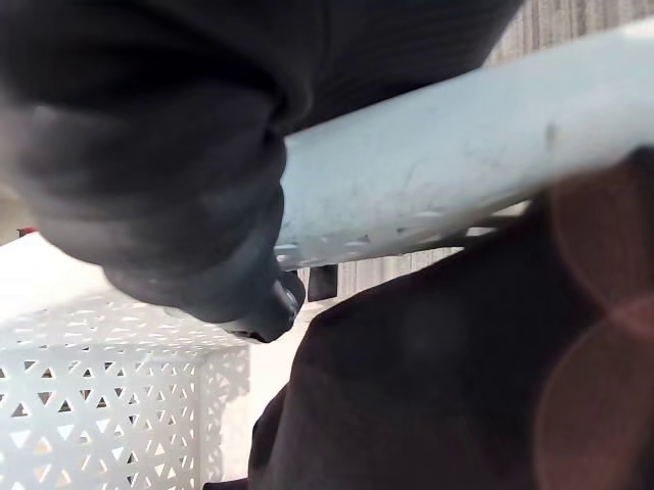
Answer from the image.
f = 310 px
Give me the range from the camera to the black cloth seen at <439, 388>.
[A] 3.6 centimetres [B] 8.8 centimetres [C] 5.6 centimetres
B
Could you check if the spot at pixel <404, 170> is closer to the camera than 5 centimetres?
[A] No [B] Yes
A
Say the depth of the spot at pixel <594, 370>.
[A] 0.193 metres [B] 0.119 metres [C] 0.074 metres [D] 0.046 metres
C
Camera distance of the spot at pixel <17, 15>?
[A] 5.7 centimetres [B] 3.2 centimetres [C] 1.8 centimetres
B
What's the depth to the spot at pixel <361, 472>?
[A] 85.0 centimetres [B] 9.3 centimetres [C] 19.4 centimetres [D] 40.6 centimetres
B
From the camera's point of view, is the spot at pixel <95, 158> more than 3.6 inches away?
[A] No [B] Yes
A
